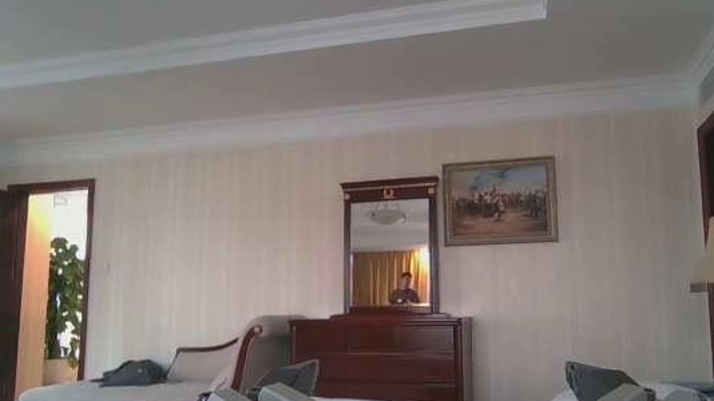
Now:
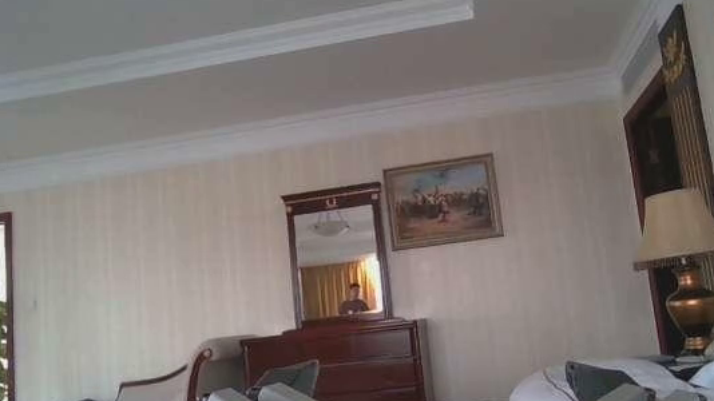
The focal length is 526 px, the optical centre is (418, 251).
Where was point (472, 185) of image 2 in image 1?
[531, 186]
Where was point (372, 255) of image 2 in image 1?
[425, 247]
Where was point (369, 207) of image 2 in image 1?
[425, 201]
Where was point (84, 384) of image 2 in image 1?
[146, 344]
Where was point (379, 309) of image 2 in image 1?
[427, 302]
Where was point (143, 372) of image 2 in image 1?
[199, 340]
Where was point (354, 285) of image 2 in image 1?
[407, 274]
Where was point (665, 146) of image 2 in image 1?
out of view
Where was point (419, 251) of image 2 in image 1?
[470, 249]
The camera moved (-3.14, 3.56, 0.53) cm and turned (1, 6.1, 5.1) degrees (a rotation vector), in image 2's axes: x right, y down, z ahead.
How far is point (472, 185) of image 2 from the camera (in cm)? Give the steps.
In image 1: (531, 186)
Lens distortion: small
With the camera's turn undone = (531, 186) rotated by (-1, -6.1, -5.1) degrees = (468, 189)
Shift in x = 468 - 472 = -4 px, too small to triangulate
Depth ≈ 359.5 cm
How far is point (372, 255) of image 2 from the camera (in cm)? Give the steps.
In image 1: (425, 247)
Lens distortion: small
With the camera's turn undone = (425, 247) rotated by (-1, -6.1, -5.1) degrees = (369, 258)
Shift in x = 369 - 372 = -3 px, too small to triangulate
Depth ≈ 360.8 cm
